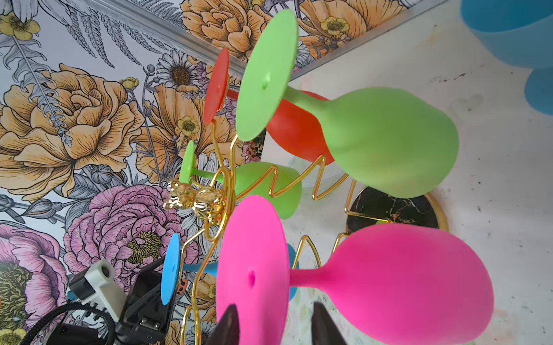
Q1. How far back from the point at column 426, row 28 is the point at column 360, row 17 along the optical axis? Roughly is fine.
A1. 111 millimetres

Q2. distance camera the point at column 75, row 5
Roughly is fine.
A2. 598 millimetres

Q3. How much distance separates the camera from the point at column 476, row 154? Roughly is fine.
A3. 302 millimetres

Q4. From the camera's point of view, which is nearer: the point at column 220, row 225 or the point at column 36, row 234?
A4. The point at column 220, row 225

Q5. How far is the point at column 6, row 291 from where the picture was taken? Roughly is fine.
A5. 545 millimetres

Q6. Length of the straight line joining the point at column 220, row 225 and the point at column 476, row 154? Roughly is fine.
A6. 329 millimetres

